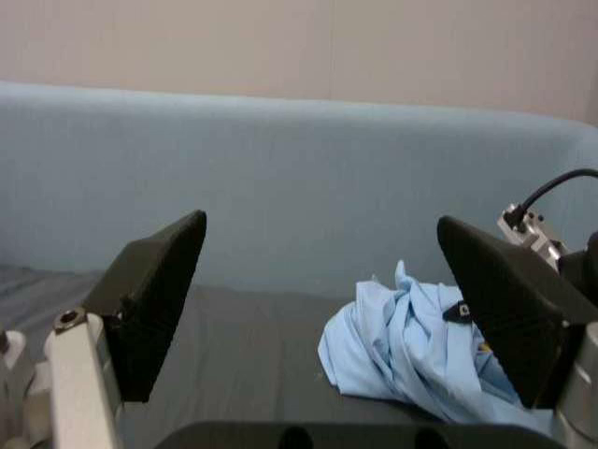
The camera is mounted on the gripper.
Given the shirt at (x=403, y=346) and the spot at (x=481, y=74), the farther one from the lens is the spot at (x=481, y=74).
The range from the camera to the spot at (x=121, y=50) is 846 mm.
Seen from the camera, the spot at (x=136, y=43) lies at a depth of 840 mm.
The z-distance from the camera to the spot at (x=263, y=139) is 757 mm.
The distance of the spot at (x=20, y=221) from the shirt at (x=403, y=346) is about 996 mm.
